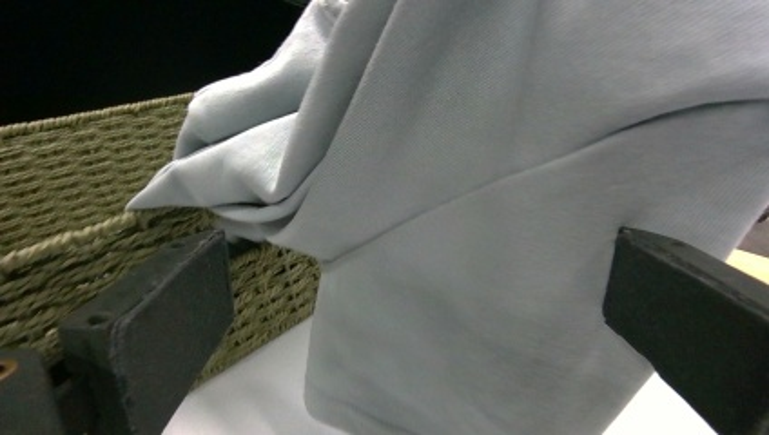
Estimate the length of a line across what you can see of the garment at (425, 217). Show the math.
Actual size ~ 17.1 cm
Endpoints: (222, 217), (757, 217)
Size in the image = 757 - 222 = 535 px
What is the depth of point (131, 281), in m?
0.071
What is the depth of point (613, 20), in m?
0.095
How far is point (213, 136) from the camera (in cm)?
17.3
